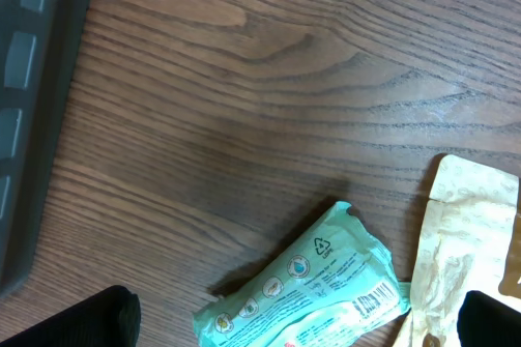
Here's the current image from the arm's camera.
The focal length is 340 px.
The barcode label lies ahead of the gripper tips, along the gripper axis, by 0.077 m.
For the fingers to line up with the green packet, the hand should shift 0.019 m to the right.
Horizontally, the barcode label is offset from the gripper to the right.
The approach-axis offset between the TCP and the green packet is 0.076 m.
